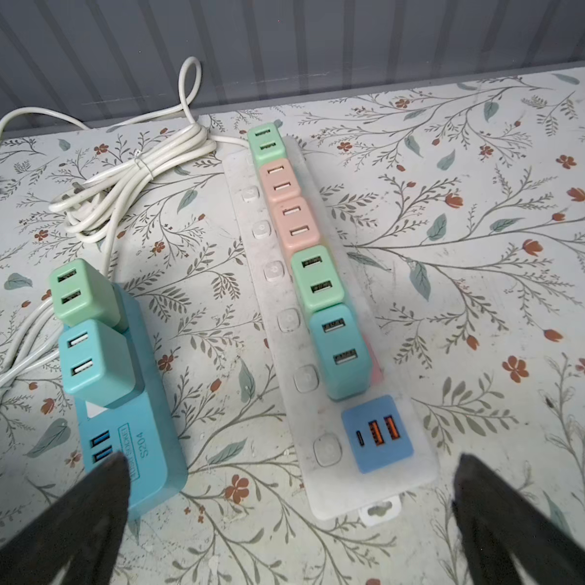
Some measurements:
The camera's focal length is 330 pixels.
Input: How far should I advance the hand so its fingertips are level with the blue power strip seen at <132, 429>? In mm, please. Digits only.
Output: 92
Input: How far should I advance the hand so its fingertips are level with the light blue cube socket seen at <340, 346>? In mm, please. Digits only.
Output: 83
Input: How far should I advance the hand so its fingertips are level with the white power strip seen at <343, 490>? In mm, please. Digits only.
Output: 55
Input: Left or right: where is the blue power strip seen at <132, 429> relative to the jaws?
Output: left
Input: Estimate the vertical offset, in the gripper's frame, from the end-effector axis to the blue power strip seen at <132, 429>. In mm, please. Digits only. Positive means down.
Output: 89
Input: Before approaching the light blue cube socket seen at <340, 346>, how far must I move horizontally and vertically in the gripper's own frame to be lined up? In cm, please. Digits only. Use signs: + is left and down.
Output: [-2.8, 2.1]
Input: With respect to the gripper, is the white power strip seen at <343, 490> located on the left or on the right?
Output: right
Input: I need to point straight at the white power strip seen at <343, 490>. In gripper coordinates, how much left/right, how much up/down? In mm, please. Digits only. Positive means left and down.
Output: [-31, 94]
